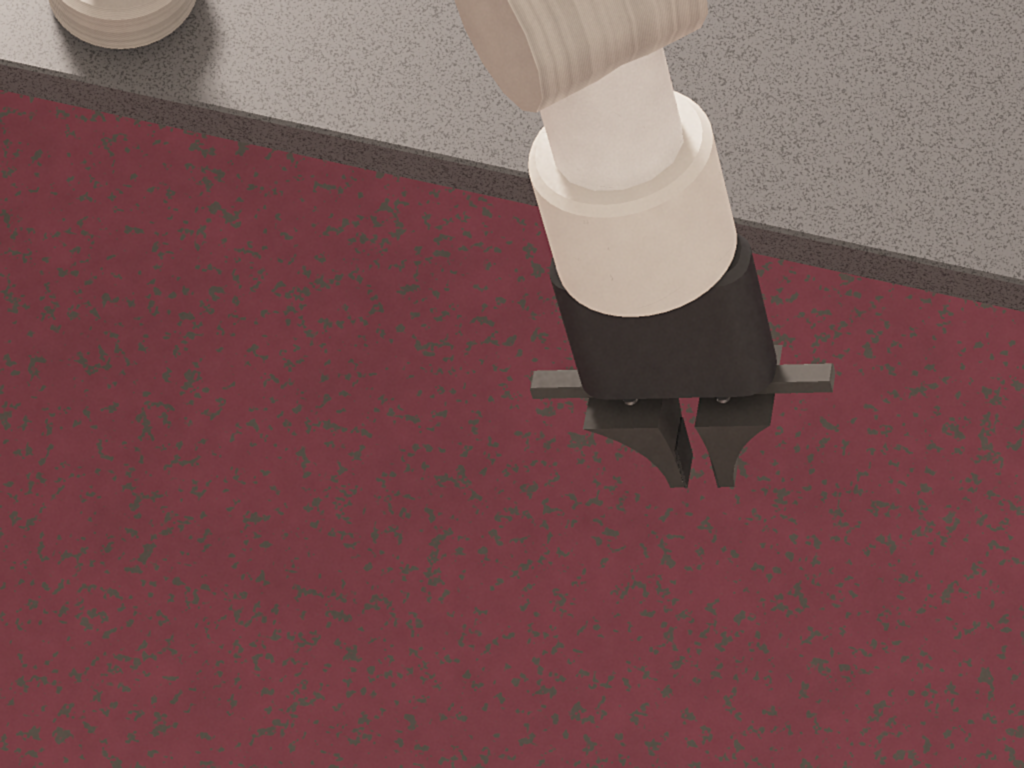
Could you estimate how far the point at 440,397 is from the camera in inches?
104.20

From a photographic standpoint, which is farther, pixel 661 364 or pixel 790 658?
pixel 790 658

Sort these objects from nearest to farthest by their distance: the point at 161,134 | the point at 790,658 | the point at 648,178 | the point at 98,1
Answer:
the point at 648,178
the point at 98,1
the point at 790,658
the point at 161,134

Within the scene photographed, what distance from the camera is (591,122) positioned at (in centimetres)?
120.3

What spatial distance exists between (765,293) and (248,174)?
0.392 meters

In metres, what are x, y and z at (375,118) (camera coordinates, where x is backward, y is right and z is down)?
(-1.822, -0.068, -0.131)

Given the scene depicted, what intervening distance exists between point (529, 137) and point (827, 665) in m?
0.835

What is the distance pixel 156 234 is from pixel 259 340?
0.382 feet

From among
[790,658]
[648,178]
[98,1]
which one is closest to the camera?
[648,178]

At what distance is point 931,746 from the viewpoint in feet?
8.323

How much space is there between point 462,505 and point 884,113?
839mm

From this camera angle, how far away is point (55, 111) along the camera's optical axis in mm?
2745

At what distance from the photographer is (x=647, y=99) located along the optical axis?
3.950 ft

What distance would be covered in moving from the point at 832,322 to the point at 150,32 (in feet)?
3.147

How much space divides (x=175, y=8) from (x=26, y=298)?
2.891ft

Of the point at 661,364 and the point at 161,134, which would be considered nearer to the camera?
the point at 661,364

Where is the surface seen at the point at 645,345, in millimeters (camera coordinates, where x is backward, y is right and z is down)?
(-1294, 47, -14)

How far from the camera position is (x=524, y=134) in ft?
5.971

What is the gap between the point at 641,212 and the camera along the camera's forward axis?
4.003 ft

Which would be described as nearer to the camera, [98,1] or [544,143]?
[544,143]

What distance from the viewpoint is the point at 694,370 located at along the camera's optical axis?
51.17 inches

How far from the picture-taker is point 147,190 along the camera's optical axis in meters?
2.717

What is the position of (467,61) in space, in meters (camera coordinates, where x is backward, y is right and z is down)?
(-1.838, -0.022, -0.161)
